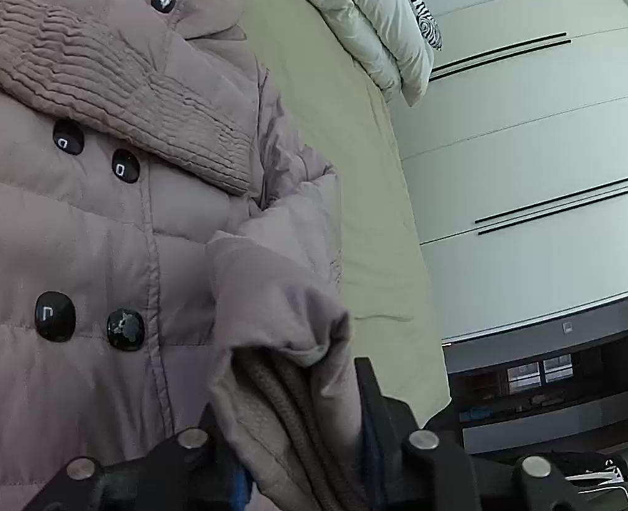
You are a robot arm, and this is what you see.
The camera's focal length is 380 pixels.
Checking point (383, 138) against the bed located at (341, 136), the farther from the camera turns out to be point (383, 138).
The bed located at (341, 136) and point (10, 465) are 75.0 cm apart.
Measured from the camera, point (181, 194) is 26.9 cm away.
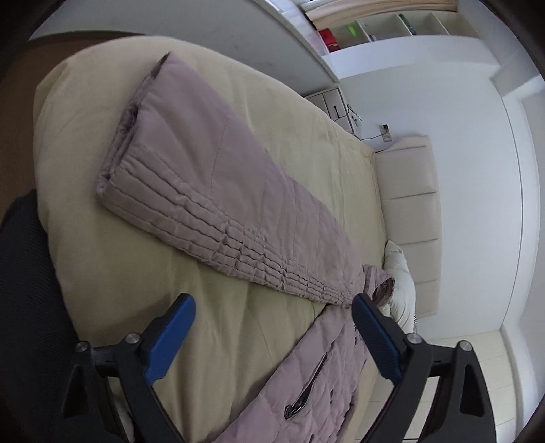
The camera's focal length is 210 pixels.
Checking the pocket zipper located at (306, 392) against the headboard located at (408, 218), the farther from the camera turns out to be the headboard.
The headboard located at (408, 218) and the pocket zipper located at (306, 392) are 185.3 cm apart.
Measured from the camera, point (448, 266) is 154.8 cm away.
